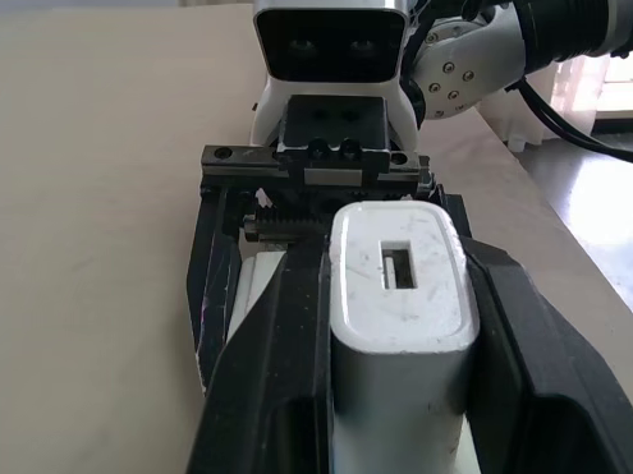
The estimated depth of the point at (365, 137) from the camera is 16 cm.
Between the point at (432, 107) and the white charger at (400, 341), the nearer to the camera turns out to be the white charger at (400, 341).
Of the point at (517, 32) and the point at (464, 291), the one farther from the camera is the point at (517, 32).
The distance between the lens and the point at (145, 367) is 17 cm.
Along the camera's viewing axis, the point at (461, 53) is 23 cm out.
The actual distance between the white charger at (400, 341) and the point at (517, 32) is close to 21 cm.
